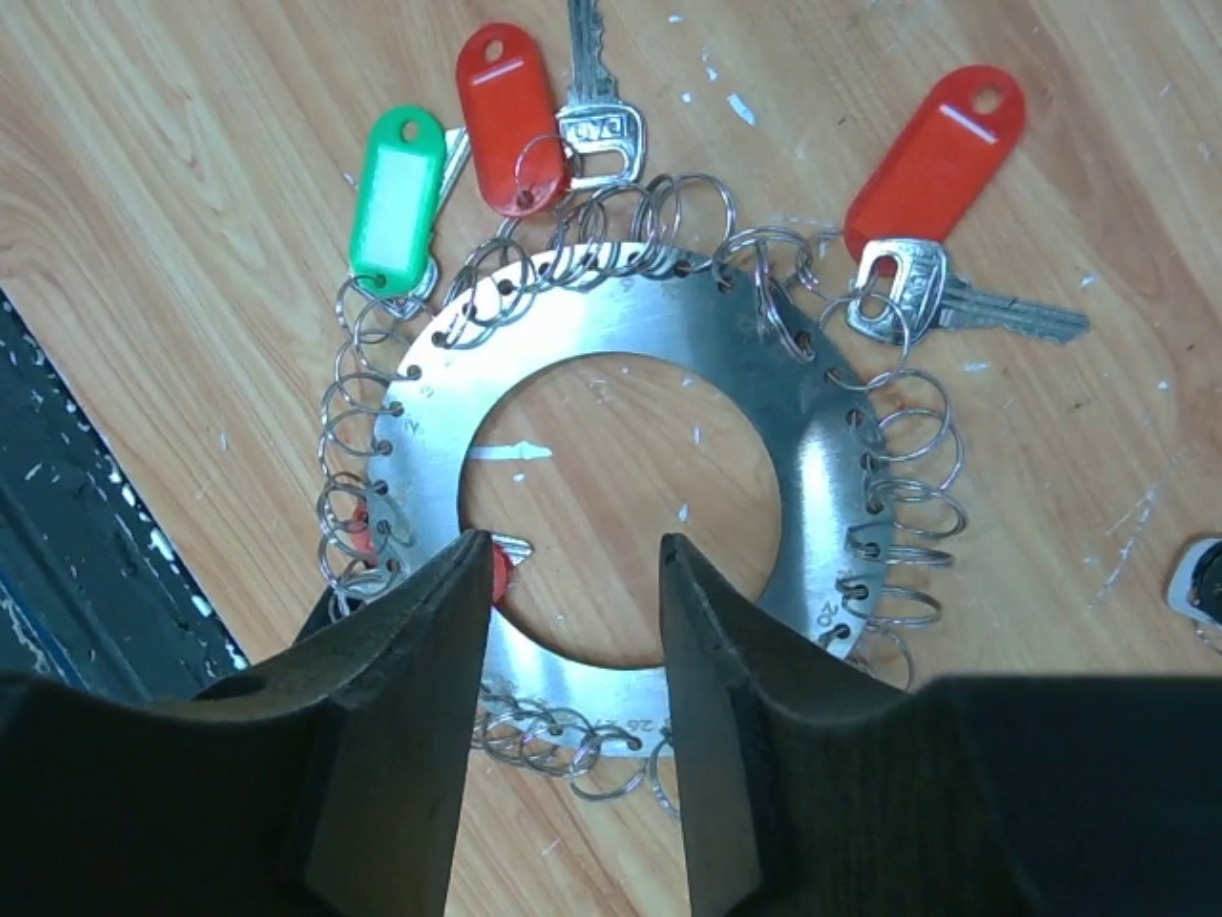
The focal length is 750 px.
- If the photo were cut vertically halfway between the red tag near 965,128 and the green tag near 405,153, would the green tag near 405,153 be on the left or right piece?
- Left.
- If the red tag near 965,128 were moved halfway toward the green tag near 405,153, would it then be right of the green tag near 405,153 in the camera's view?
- Yes.
